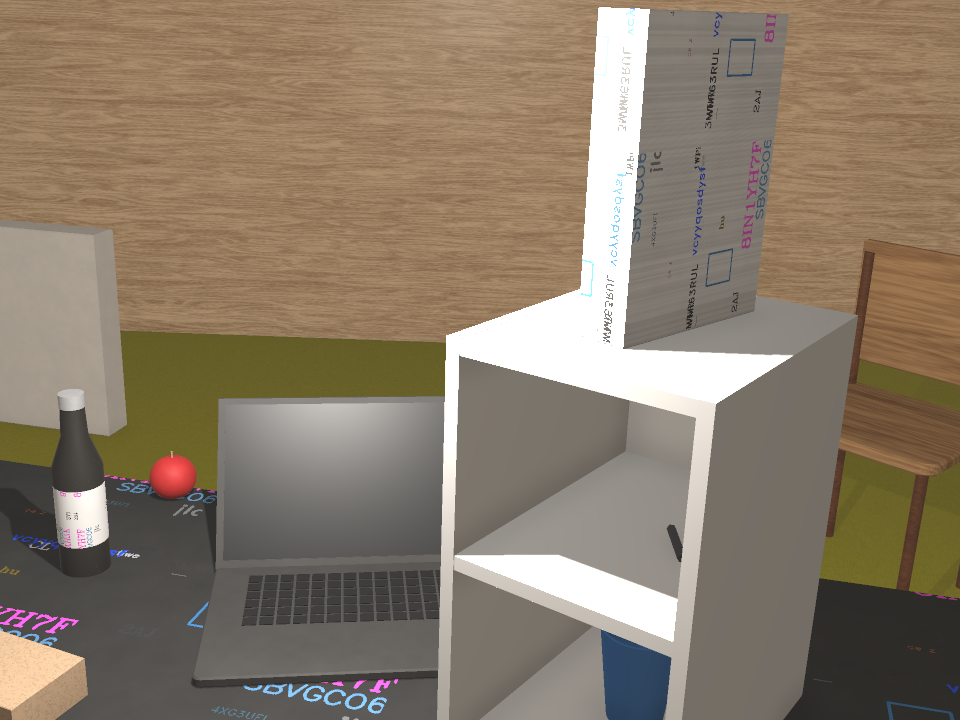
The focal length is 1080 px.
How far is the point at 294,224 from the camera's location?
4.541 m

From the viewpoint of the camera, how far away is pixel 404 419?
1408 mm

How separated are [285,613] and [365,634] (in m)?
0.103

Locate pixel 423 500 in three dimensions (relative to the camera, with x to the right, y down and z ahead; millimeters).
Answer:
(-73, 180, 1389)

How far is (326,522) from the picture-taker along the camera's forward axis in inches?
53.90

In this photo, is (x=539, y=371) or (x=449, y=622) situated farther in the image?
(x=449, y=622)

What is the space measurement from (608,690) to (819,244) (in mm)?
3786

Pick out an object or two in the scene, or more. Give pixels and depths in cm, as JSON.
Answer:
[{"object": "laptop", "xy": [325, 541], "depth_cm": 136.4}, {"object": "bottle", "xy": [79, 493], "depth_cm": 130.0}]

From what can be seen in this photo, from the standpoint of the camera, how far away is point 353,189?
4491mm

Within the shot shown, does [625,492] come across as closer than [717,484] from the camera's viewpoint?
No

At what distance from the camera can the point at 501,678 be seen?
1.091 metres

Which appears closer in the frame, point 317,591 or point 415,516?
point 317,591

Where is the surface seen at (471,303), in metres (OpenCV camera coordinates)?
(-0.036, -0.242, 4.635)

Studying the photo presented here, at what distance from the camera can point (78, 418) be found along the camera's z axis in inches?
50.73

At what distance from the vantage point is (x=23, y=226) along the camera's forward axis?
11.330ft

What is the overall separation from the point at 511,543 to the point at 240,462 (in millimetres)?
504

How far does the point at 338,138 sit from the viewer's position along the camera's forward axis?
442.6 cm

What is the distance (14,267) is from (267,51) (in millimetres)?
1423
